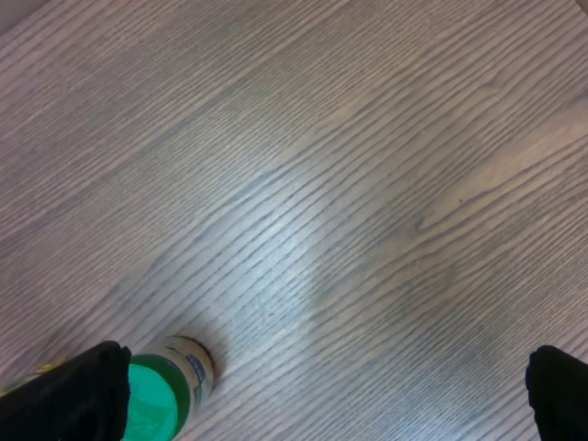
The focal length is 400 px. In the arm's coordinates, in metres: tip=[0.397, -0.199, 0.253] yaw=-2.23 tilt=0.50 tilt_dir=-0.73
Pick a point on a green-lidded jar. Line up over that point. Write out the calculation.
Green-lidded jar: pixel (172, 369)
Going straight down, the gripper lands at: (328, 279)
Offset right in the picture ≈ -0.110 m
Offset up in the picture ≈ -0.057 m
Picture right, in the arm's axes = (cos(yaw), sin(yaw)) = (cos(-2.23), sin(-2.23)) = (-0.612, -0.790)
Picture up, in the arm's axes = (-sin(yaw), cos(yaw)) = (0.790, -0.612)
Move = offset right × picture right + offset up × picture up = -0.110 × (-0.612, -0.790) + (-0.057) × (0.790, -0.612) = (0.022, 0.122) m
Target = tip + move = (0.397, -0.199) + (0.022, 0.122) = (0.419, -0.077) m
Distance to move = √(0.022² + 0.122²) = 0.124 m
Lined up to begin with (within 0.02 m)? 0.124 ≥ 0.02, so no
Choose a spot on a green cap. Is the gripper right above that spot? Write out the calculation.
Green cap: pixel (152, 414)
Going straight down, the gripper lands at: (328, 279)
Offset right in the picture ≈ -0.118 m
Offset up in the picture ≈ -0.083 m
Picture right, in the arm's axes = (cos(yaw), sin(yaw)) = (cos(-2.23), sin(-2.23)) = (-0.612, -0.790)
Picture up, in the arm's axes = (-sin(yaw), cos(yaw)) = (0.790, -0.612)
Move = offset right × picture right + offset up × picture up = -0.118 × (-0.612, -0.790) + (-0.083) × (0.790, -0.612) = (0.007, 0.144) m
Target = tip + move = (0.397, -0.199) + (0.007, 0.144) = (0.404, -0.055) m
Distance to move = √(0.007² + 0.144²) = 0.144 m
Lined up (within 0.02 m)? 0.144 ≥ 0.02, so no
